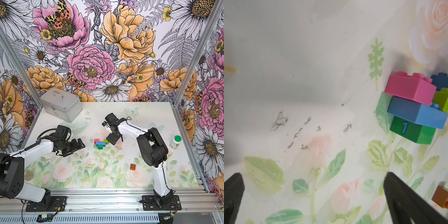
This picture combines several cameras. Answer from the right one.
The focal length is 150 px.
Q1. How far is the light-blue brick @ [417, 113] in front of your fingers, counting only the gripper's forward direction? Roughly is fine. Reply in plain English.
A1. 6 cm from the fingertips.

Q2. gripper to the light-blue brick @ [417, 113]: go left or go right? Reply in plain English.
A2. For the light-blue brick @ [417, 113], it's right.

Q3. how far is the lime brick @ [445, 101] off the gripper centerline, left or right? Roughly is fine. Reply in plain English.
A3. Something like 14 cm right.

